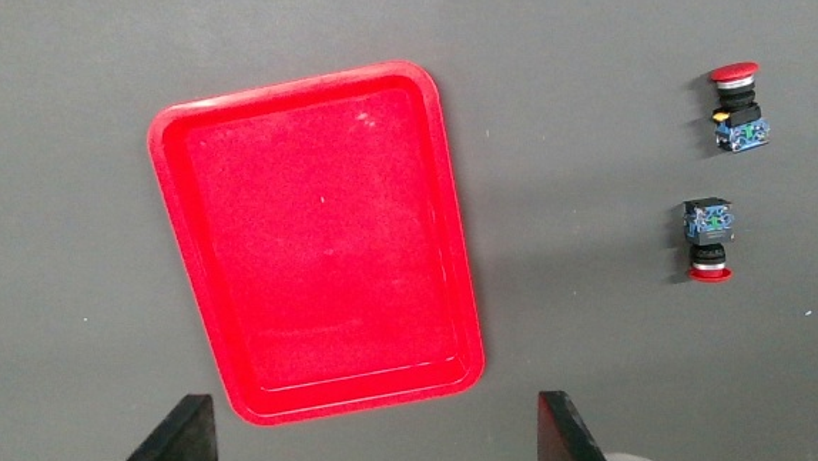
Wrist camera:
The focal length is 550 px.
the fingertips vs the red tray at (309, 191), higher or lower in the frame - Lower.
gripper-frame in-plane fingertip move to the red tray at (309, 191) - 3.6 inches to the left, then 2.2 inches up.
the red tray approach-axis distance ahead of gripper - 14.9 inches.
